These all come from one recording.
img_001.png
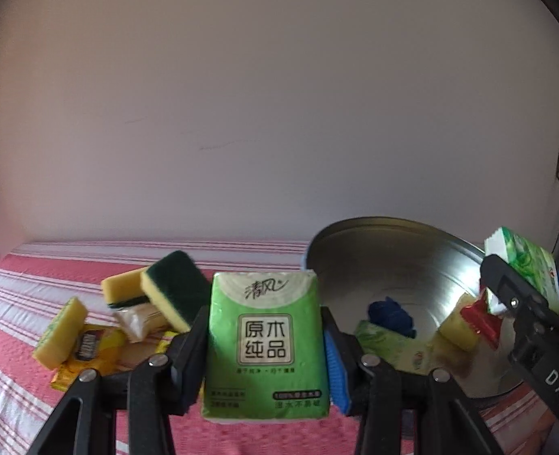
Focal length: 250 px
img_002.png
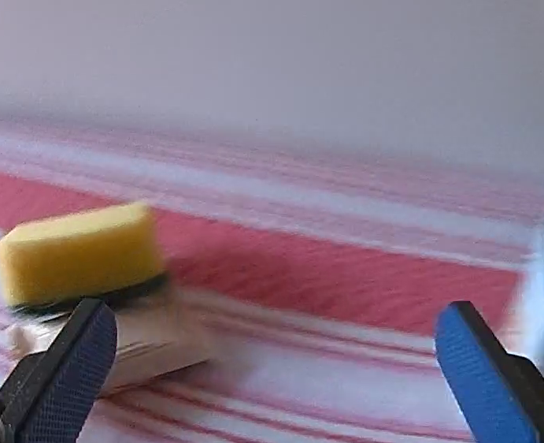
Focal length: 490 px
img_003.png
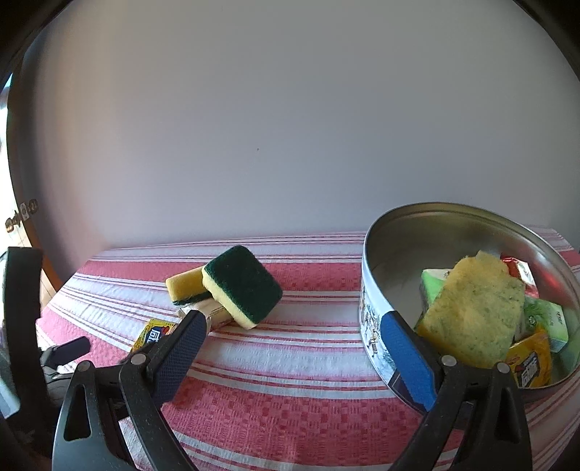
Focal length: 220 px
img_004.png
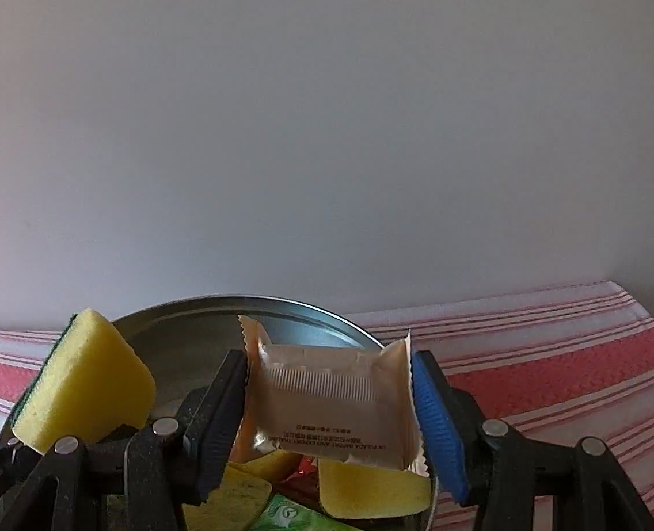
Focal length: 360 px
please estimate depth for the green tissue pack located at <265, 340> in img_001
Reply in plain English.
About 8.7 centimeters.

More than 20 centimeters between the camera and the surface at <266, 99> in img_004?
Yes

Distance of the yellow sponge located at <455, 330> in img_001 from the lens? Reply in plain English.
Around 20.2 centimeters.

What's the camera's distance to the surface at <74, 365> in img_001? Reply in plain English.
13.6 centimeters or so.

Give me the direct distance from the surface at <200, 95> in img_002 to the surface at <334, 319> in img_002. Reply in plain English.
Around 17.3 centimeters, point to point.

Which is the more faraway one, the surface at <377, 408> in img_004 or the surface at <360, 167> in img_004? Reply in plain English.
The farther one is the surface at <360, 167> in img_004.

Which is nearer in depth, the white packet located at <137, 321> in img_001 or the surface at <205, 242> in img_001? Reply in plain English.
the white packet located at <137, 321> in img_001

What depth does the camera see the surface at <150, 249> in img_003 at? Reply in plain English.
42.7 centimeters from the camera.

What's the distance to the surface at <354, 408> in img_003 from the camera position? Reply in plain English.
That's 14.2 centimeters.

